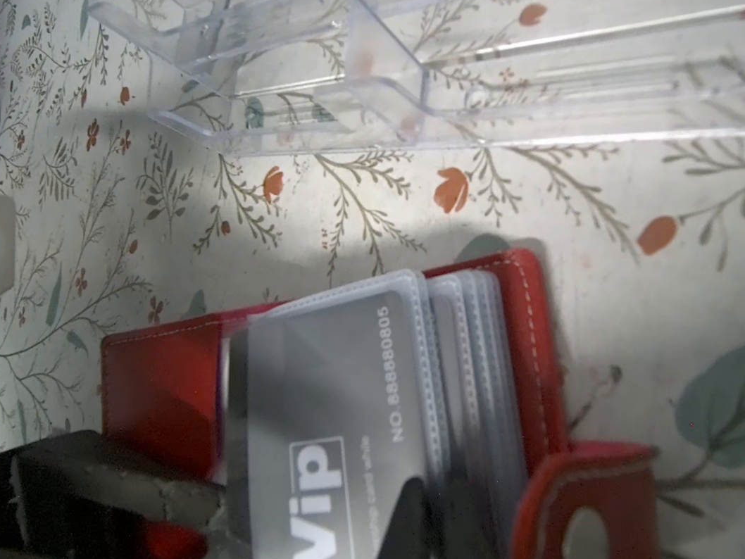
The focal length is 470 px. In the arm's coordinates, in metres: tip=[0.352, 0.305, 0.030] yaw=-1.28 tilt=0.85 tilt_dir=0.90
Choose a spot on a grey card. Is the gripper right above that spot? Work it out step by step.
Grey card: at (334, 391)
Spot straight below the gripper: (491, 486)
Offset right in the image ≈ -0.020 m
Offset up in the image ≈ 0.021 m
Image right, in the arm's axes = (cos(yaw), sin(yaw)) = (cos(-1.28), sin(-1.28)) = (0.287, -0.958)
Image up, in the arm's axes = (-sin(yaw), cos(yaw)) = (0.958, 0.287)
Move = offset right * image right + offset up * image up = -0.020 * (0.287, -0.958) + 0.021 * (0.958, 0.287) = (0.014, 0.025) m
New position = tip + move = (0.352, 0.305) + (0.014, 0.025) = (0.366, 0.330) m
Length of the move = sqrt(0.014^2 + 0.025^2) = 0.029 m
Lined up (within 0.02 m)? 0.029 >= 0.02, so no
